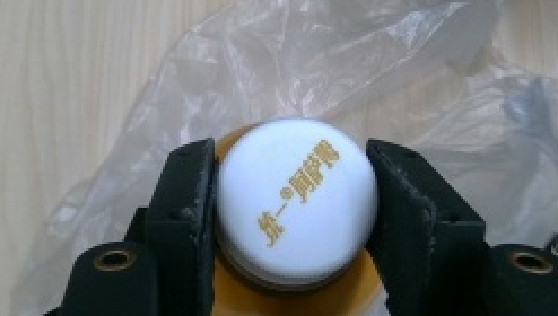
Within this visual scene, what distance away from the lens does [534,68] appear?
308mm

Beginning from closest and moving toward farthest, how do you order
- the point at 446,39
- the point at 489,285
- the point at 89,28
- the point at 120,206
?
the point at 489,285 → the point at 120,206 → the point at 446,39 → the point at 89,28

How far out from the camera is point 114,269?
0.067 meters

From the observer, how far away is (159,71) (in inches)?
10.56

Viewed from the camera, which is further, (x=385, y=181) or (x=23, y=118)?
(x=23, y=118)

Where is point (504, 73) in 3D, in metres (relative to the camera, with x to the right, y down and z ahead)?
(0.134, -0.050, 0.298)

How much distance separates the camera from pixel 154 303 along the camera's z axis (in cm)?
6.1

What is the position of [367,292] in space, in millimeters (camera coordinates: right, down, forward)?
(18, 28, 106)

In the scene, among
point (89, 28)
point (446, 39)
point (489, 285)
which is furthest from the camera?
point (89, 28)

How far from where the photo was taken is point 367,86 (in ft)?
0.971

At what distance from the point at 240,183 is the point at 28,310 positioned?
0.745 ft

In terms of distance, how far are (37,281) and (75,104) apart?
10.7 centimetres

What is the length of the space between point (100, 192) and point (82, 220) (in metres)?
0.016

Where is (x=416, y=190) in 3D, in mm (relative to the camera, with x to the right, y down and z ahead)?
(23, 5, 83)

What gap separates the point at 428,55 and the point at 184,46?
0.142 m

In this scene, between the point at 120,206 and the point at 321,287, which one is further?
the point at 120,206

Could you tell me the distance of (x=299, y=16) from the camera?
0.284 metres

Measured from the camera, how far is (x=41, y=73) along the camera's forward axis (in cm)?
30.4

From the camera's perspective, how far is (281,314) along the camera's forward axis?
9.9 centimetres

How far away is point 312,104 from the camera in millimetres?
290

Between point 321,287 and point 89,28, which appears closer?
point 321,287

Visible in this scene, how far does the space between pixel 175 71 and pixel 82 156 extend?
0.259 feet

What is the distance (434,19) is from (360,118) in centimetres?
6.8
